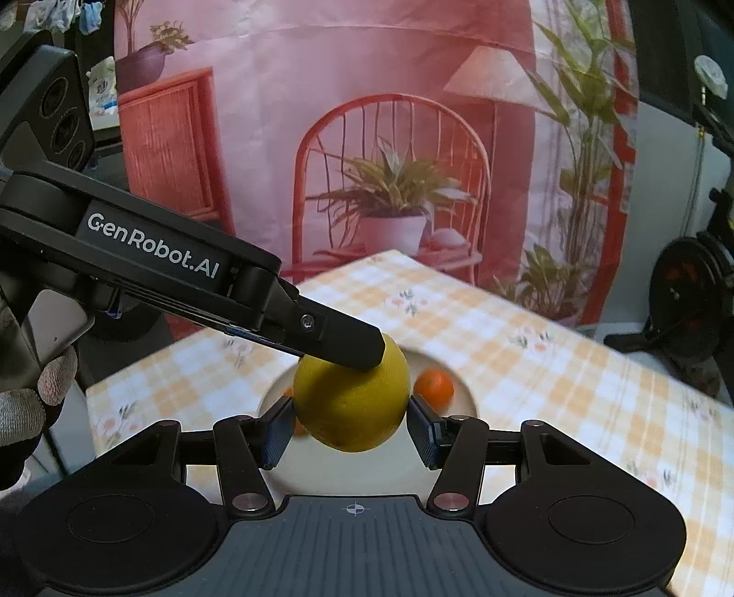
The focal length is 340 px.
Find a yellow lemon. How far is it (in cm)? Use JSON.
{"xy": [350, 409], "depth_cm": 12.5}
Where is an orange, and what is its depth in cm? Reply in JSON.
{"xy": [434, 384], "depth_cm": 30.4}
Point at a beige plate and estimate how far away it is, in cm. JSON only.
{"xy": [309, 467], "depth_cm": 27.0}
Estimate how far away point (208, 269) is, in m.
0.08
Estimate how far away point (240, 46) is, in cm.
44.4
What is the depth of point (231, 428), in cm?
8.8
